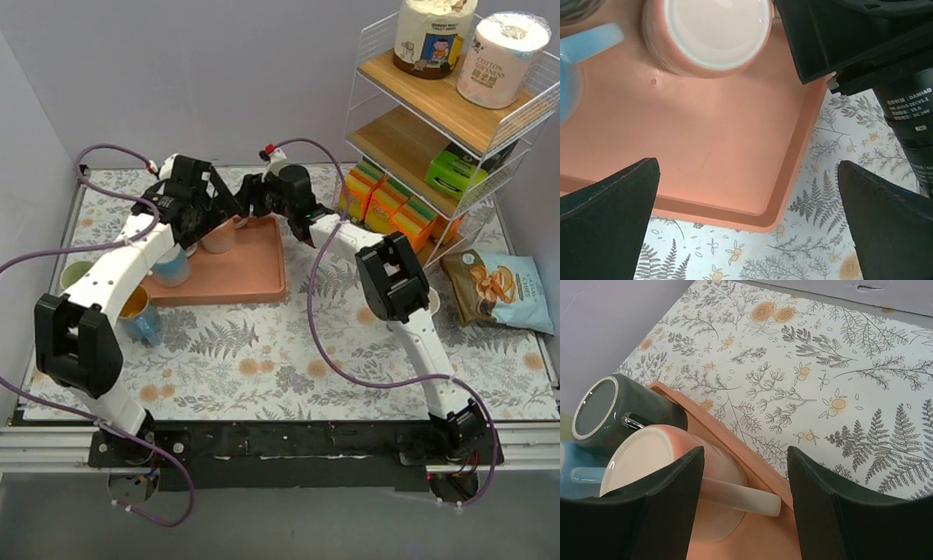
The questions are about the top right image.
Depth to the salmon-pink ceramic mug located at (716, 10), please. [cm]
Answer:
I'd say 19.5 cm.
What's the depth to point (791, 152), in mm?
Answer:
That's 341 mm.
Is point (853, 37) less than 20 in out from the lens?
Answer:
yes
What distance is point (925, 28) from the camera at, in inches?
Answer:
Its depth is about 6.1 in.
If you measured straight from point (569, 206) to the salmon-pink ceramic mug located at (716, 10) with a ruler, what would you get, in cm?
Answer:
approx 15.1 cm
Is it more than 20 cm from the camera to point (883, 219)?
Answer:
no
